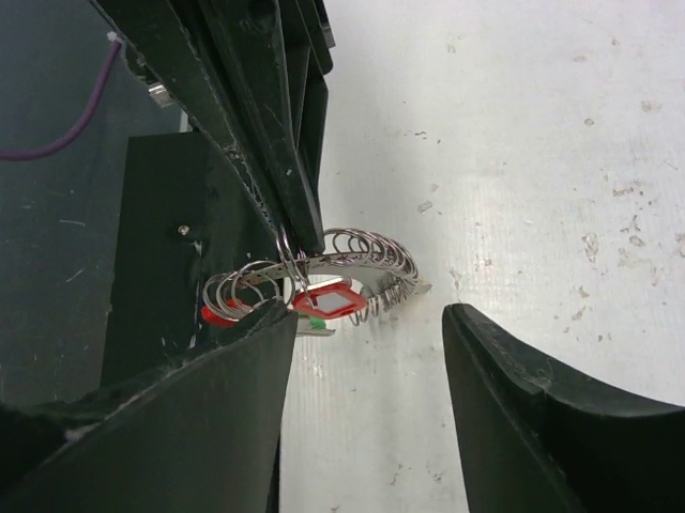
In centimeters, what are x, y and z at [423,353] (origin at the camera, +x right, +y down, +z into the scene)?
(5.7, 6.8, 32.3)

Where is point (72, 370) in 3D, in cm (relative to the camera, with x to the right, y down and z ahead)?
(-20.3, 8.6, 36.3)

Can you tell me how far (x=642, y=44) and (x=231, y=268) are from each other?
1.227 ft

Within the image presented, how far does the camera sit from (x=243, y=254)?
36.4cm

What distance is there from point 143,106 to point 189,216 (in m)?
0.119

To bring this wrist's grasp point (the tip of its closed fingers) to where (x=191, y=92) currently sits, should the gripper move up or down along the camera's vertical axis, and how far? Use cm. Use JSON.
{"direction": "up", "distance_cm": 6.7}

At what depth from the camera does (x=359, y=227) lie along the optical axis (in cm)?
35.5

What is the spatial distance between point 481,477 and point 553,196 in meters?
0.290

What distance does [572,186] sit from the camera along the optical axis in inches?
13.22

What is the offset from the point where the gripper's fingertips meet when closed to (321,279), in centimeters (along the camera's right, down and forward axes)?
(-1.6, -0.9, 3.8)

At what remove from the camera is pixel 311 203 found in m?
0.163

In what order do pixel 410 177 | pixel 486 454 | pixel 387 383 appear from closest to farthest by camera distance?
pixel 486 454, pixel 387 383, pixel 410 177

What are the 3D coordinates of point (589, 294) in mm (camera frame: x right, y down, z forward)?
(173, 27, 314)

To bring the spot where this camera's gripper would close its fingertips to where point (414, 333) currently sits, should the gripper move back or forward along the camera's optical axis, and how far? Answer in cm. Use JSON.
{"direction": "forward", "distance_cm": 17.8}

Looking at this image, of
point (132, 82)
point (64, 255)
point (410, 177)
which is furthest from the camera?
point (132, 82)

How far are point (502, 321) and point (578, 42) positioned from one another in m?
0.241

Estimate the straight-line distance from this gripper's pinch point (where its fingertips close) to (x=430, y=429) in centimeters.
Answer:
19.5

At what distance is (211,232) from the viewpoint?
0.373m

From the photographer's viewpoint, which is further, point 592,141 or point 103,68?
point 103,68

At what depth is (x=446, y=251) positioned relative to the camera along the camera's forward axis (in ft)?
1.111

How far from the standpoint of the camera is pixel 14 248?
39.9 centimetres

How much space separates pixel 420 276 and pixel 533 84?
0.600ft

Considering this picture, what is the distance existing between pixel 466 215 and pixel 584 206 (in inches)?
3.43

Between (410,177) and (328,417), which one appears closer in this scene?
(328,417)

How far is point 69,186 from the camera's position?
407 millimetres

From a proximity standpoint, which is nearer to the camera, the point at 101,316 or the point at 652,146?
the point at 652,146

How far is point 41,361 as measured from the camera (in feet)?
1.209
